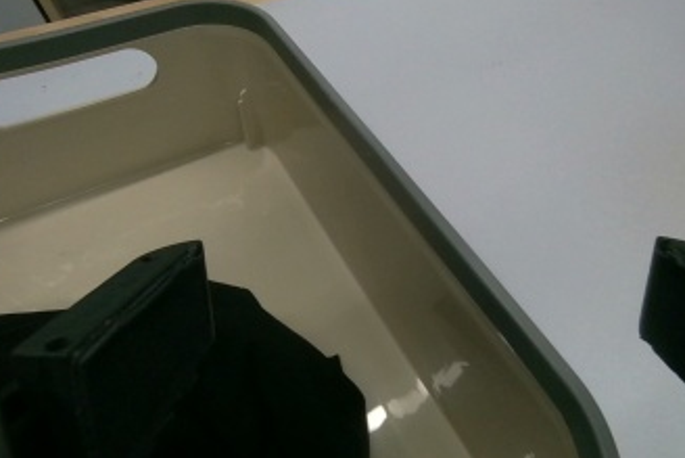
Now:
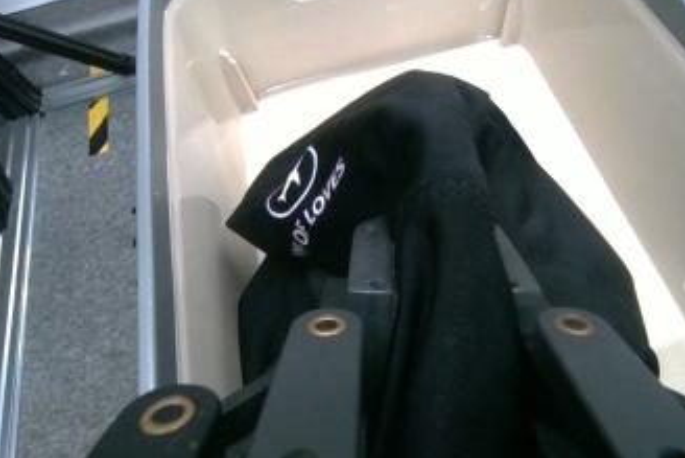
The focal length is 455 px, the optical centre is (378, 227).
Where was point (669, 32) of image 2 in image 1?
[340, 134]
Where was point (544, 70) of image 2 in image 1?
[288, 168]
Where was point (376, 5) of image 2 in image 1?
[97, 127]
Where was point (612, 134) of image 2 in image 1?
[341, 225]
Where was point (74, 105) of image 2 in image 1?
out of view
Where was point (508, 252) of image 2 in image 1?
hidden
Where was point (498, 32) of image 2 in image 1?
[241, 137]
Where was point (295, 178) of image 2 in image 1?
out of view
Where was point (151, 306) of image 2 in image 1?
out of view
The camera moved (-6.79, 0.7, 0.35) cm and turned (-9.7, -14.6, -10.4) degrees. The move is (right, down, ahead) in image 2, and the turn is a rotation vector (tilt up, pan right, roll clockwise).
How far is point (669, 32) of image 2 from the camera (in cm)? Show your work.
In image 1: (340, 134)
Lens distortion: small
Corrected for the turn = (340, 134) rotated by (9.7, 14.6, 10.4) degrees = (484, 53)
Disparity in x = 484 - 669 = -185 px
Pixels from centre = 484 - 378 = 106 px
Depth = (focal length * move right - pixels from centre * move ahead) / disparity = (455 * (-6.79) - 106 * 0.35) / (-185) = (-3089.45 - 37.1) / (-185) = -3126.55 / (-185) = 16.9 cm
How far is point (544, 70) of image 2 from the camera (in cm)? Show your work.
In image 1: (288, 168)
Lens distortion: small
Corrected for the turn = (288, 168) rotated by (9.7, 14.6, 10.4) degrees = (423, 83)
Disparity in x = 423 - 544 = -121 px
Pixels from centre = 423 - 378 = 45 px
Depth = (focal length * move right - pixels from centre * move ahead) / disparity = (455 * (-6.79) - 45 * 0.35) / (-121) = (-3089.45 - 15.75) / (-121) = -3105.2 / (-121) = 25.7 cm
